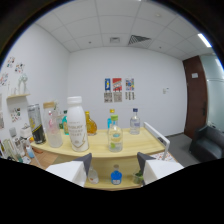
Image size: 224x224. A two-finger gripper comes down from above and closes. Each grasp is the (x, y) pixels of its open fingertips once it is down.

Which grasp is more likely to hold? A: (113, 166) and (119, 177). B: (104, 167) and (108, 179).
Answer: A

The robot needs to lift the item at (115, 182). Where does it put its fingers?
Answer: [[108, 173], [124, 172]]

